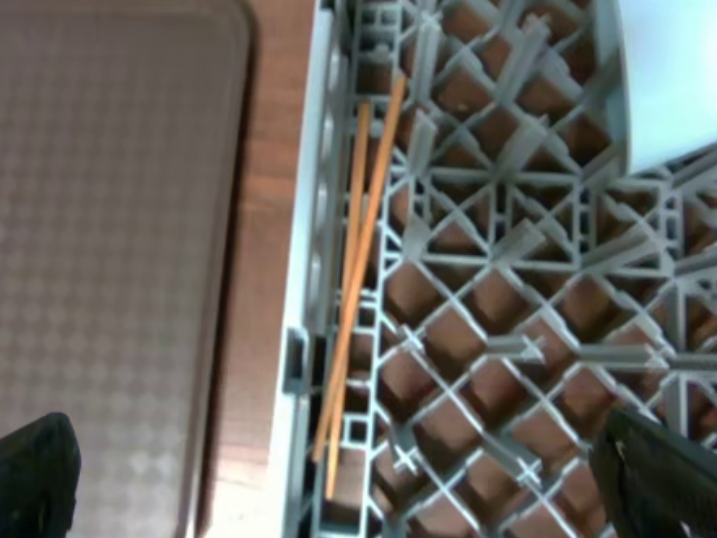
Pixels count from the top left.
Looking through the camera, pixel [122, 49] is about 15 inches away.
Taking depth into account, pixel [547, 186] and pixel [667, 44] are 5 inches apart.
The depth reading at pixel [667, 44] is 9 inches.
